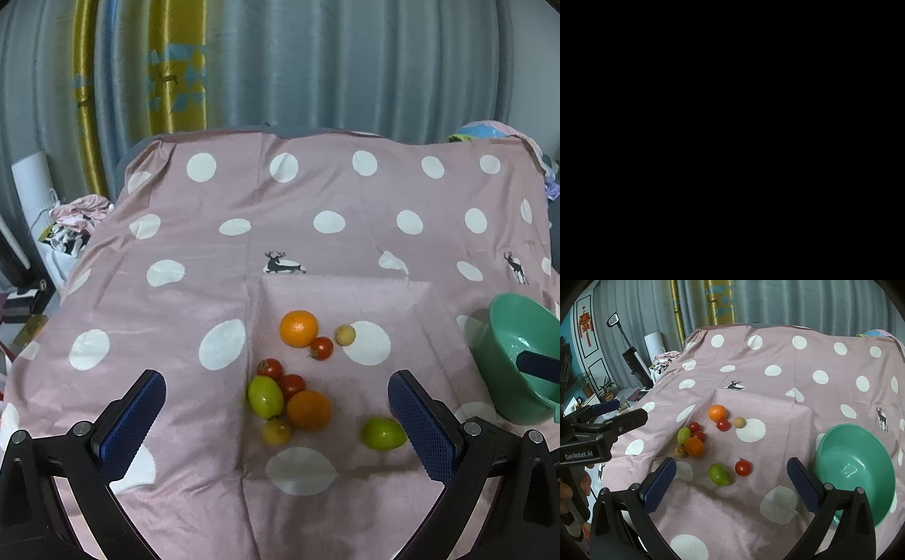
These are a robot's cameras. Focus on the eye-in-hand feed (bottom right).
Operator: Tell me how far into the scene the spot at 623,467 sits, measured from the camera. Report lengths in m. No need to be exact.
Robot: 0.24 m
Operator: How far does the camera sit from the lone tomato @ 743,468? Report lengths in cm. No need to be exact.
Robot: 22 cm
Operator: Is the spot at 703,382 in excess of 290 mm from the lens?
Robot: Yes
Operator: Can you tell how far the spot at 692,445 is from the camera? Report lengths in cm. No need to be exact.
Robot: 25 cm
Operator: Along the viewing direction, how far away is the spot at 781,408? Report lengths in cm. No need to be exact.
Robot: 32 cm
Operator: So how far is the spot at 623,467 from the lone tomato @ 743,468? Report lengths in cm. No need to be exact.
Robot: 31 cm
